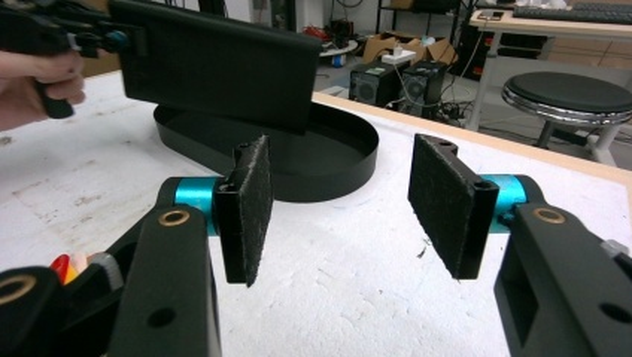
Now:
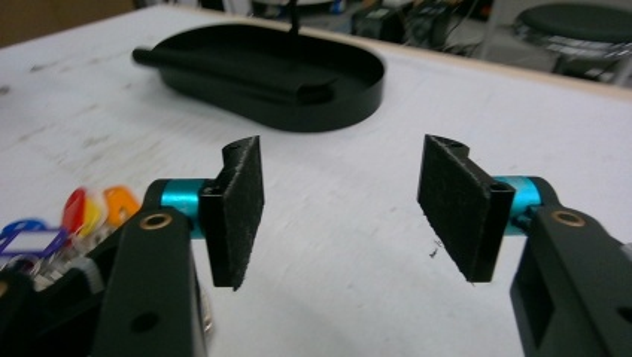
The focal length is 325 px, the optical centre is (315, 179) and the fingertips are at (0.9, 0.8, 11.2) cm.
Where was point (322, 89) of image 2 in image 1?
[317, 157]
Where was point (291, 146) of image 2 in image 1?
[283, 215]
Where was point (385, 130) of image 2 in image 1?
[376, 202]
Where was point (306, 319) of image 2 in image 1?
out of view
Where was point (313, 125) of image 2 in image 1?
[305, 193]
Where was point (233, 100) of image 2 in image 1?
[228, 165]
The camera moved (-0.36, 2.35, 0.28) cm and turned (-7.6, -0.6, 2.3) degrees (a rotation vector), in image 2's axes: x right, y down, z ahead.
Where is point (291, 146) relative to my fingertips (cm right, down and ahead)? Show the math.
Match in image 1: (283, 215)
Lens distortion: small
Corrected for the turn = (283, 215) rotated by (7.6, 0.6, -2.3) degrees = (287, 173)
Shift in y = 173 - 146 = 27 px
Pixels from centre = 173 - 179 = -6 px
Depth = (focal length · move down - pixels from centre · move ahead) / shift = (325 · 2.35 - (-6) · 0.28) / 27 = (763.75 - (-1.68)) / 27 = 765.43 / 27 = 28.3 cm
Right of the camera = (x - centre x) · depth / focal length = (291 - 315) · 28.3 / 325 = -2.1 cm
Down from the camera = (y - centre y) · depth / focal length = (146 - 179) · 28.3 / 325 = -2.9 cm
Offset = (right, down, depth) - fingertips = (-2.1, -2.9, 28.3) - (0.9, 0.8, 11.2) = (-3.0, -3.7, 17.1) cm
Between the fingers? no
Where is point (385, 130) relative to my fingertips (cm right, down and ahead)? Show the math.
Match in image 1: (376, 202)
Lens distortion: small
Corrected for the turn = (376, 202) rotated by (7.6, 0.6, -2.3) degrees = (380, 156)
Shift in y = 156 - 130 = 26 px
Pixels from centre = 156 - 179 = -23 px
Depth = (focal length · move down - pixels from centre · move ahead) / shift = (325 · 2.35 - (-23) · 0.28) / 26 = (763.75 - (-6.44)) / 26 = 770.19 / 26 = 29.6 cm
Right of the camera = (x - centre x) · depth / focal length = (385 - 315) · 29.6 / 325 = 6.4 cm
Down from the camera = (y - centre y) · depth / focal length = (130 - 179) · 29.6 / 325 = -4.5 cm
Offset = (right, down, depth) - fingertips = (6.4, -4.5, 29.6) - (0.9, 0.8, 11.2) = (5.5, -5.3, 18.4) cm
Between the fingers? no
